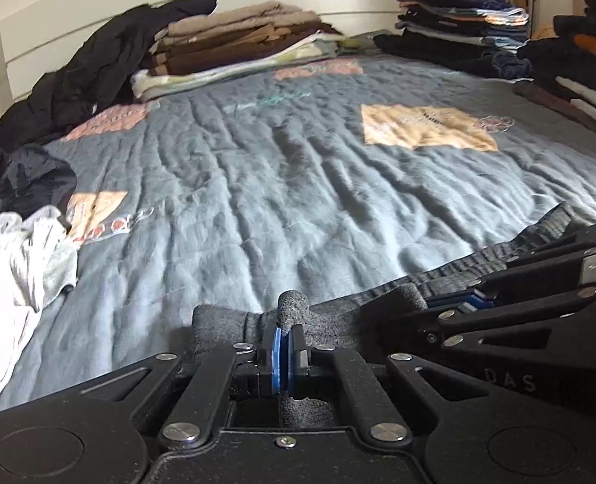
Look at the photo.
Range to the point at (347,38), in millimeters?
Roughly 1061 millimeters from the viewpoint.
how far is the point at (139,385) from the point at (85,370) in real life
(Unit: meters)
~0.158 meters
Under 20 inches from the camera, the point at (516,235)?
yes
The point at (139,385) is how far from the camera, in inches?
The point at (139,385) sits about 2.8 inches away.
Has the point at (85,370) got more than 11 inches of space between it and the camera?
no
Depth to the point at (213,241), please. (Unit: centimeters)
Depth: 29.2 centimeters.
